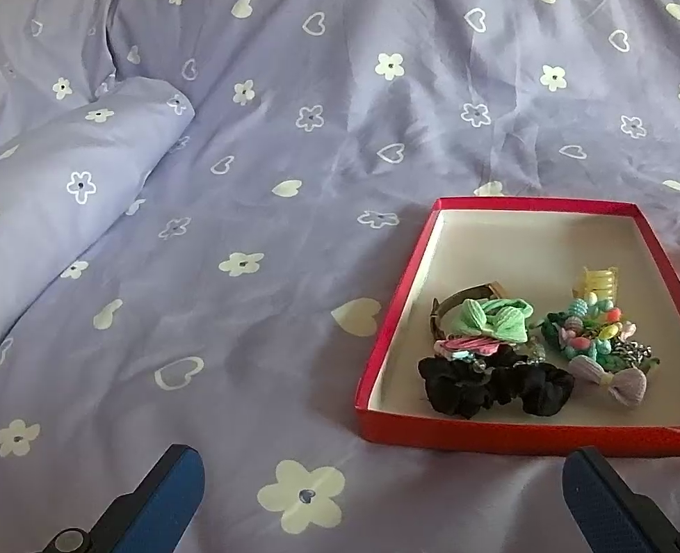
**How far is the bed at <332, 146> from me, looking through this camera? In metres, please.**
0.575 m

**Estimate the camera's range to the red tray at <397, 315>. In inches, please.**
11.5 in

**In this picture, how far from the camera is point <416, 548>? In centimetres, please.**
15.3 cm

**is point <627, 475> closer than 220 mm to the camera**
yes

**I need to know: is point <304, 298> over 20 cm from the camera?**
yes

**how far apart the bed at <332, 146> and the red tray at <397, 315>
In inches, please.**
13.9 in

